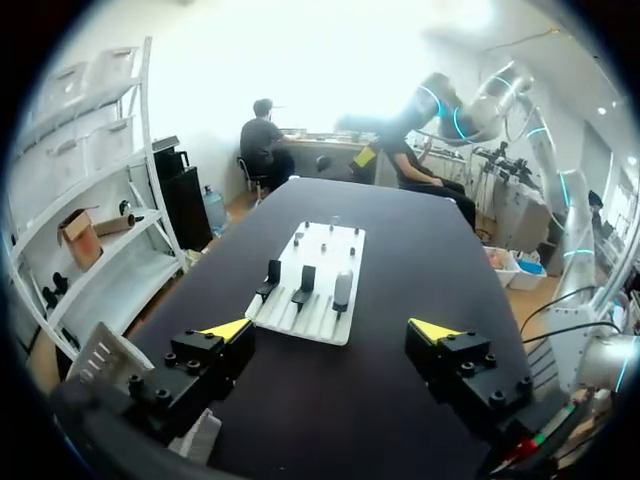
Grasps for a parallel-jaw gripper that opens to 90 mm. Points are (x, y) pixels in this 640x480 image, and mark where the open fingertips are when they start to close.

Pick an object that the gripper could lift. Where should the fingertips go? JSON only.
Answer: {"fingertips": [[327, 292], [357, 297]]}

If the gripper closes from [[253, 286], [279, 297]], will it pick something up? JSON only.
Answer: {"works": true}

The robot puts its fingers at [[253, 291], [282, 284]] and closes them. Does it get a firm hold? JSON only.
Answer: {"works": false, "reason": "slips"}

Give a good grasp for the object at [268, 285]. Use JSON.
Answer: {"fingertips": [[256, 276], [292, 281]]}

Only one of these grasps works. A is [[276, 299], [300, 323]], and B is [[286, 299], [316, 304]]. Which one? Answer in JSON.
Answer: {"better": "B", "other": "slips"}

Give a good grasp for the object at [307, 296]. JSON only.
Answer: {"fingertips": [[298, 277], [308, 312]]}

